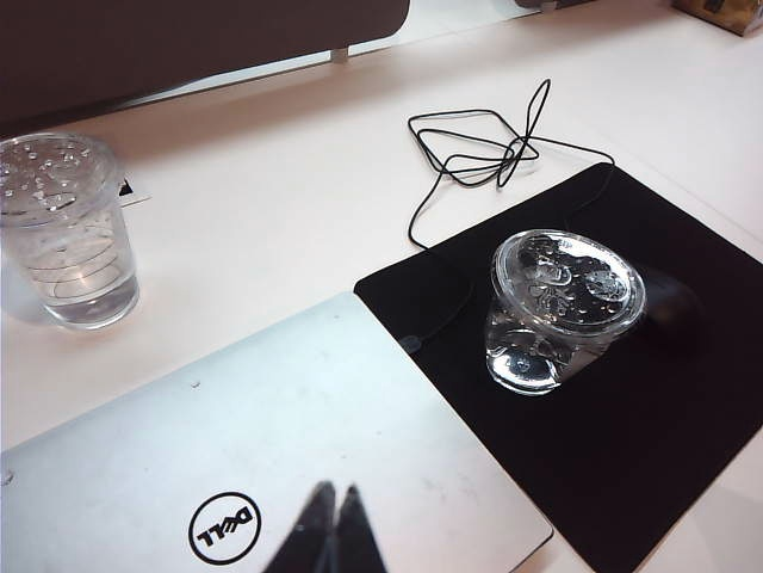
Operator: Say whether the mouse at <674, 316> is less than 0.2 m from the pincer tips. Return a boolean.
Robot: false
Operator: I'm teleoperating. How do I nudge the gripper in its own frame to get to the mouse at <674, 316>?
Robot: right 0.239 m / down 0.159 m / forward 0.318 m
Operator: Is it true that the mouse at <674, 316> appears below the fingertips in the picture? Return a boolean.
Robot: false
